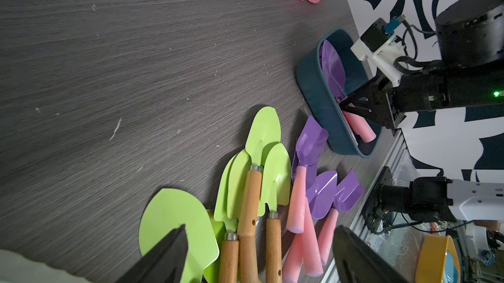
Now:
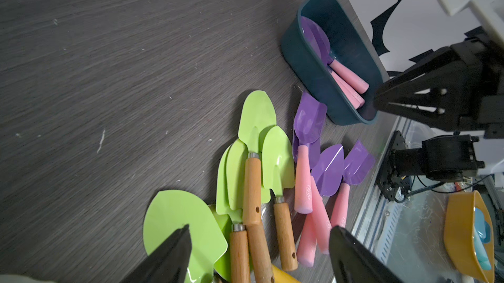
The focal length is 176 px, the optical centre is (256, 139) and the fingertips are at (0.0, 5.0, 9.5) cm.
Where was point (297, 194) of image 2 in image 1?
[291, 213]
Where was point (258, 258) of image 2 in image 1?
[247, 271]
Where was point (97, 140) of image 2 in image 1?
[112, 127]
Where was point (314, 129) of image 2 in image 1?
[314, 152]
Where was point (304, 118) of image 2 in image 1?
[306, 141]
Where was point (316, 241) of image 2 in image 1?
[303, 261]
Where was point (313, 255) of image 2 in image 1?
[297, 274]
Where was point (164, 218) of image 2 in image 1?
[163, 216]
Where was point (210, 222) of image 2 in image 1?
[206, 227]
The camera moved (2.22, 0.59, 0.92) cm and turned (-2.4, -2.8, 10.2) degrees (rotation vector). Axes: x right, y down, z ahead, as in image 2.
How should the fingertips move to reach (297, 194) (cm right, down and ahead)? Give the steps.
Same point in image 1: (291, 213)
Lens distortion: small
With the camera's turn undone = (291, 213) rotated by (2.4, 2.8, -10.2) degrees = (311, 197)
Parallax in x = 311 - 297 = 14 px
Pixels from centre = 311 - 256 = 55 px
Depth = (focal length · move right - pixels from centre · move ahead) / parallax = (176 · 2.22 - 55 · 0.92) / 14 = (390.72 - 50.6) / 14 = 340.12 / 14 = 24.3 cm
Right of the camera ≈ 5.6 cm
Down from the camera ≈ 7.2 cm
Offset = (right, down, depth) - fingertips = (5.6, 7.2, 24.3) - (0.0, 5.0, 9.5) = (5.6, 2.2, 14.8) cm
Between the fingers? no
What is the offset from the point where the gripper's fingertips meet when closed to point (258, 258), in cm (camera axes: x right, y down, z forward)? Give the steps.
Same point in image 1: (247, 271)
Lens distortion: small, but non-square pixels can throw off triangulation
Estimated depth ≈ 20.5 cm
Right of the camera ≈ 0.3 cm
Down from the camera ≈ 13.0 cm
Offset = (right, down, depth) - fingertips = (0.3, 13.0, 20.5) - (0.0, 5.0, 9.5) = (0.3, 8.0, 11.0) cm
Between the fingers? no
